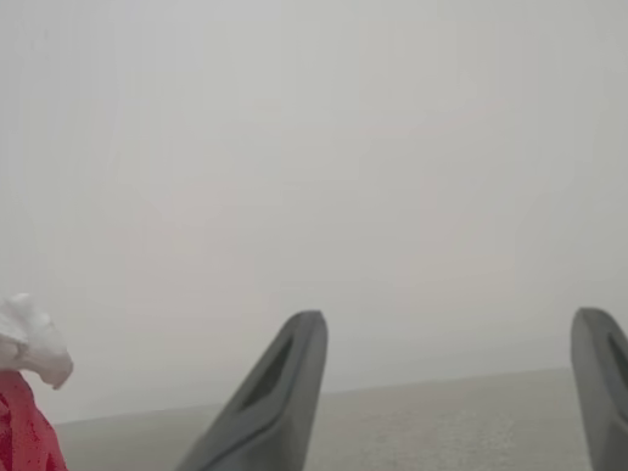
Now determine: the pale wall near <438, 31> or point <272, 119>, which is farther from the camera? Point <272, 119>.
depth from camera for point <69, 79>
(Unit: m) About 0.600 m.
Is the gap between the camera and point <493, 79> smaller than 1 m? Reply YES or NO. YES.
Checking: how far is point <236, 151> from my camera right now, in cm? About 56.8 cm.
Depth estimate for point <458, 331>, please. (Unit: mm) About 561 mm.
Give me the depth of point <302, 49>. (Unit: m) About 0.507 m.
